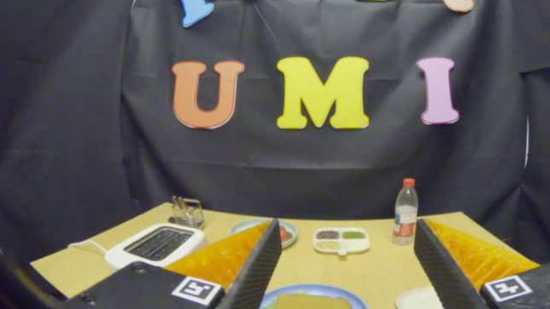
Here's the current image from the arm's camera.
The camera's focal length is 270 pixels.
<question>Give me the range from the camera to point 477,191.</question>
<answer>35.4 inches</answer>
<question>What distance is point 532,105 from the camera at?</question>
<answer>27.9 inches</answer>
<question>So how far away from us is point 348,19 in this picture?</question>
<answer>37.1 inches</answer>
